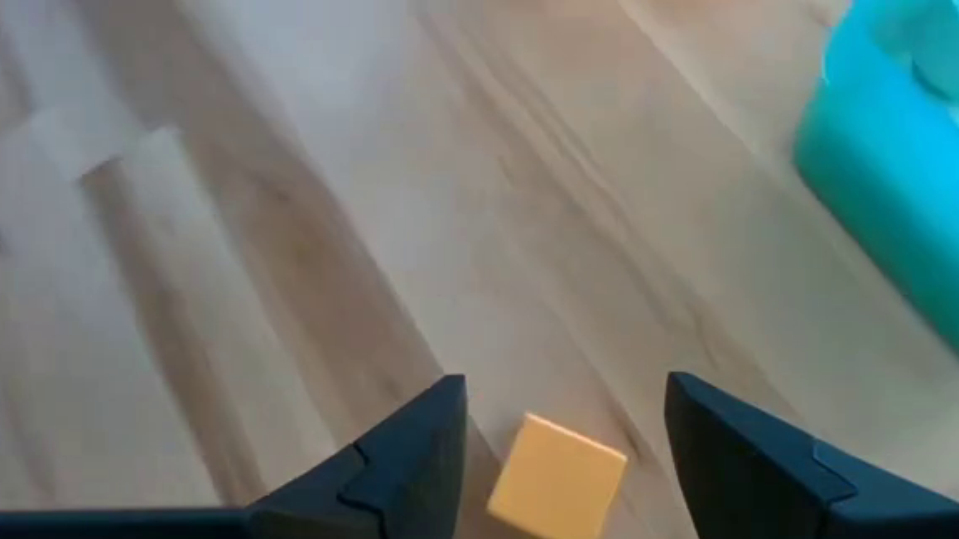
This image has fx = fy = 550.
* **side shift to align with the green bin seen at (936, 218):** Right by 10.3 cm
* **claw alignment to the orange block seen at (554, 486):** Left by 0.1 cm and down by 4.2 cm
* **remaining gripper advance to the orange block seen at (554, 486):** 2.4 cm
* **the green bin seen at (936, 218) ahead of fingertips along the approach axis:** 5.1 cm
* **the green bin seen at (936, 218) vertical displacement from fingertip boresight, wrist camera:** Up by 2.6 cm
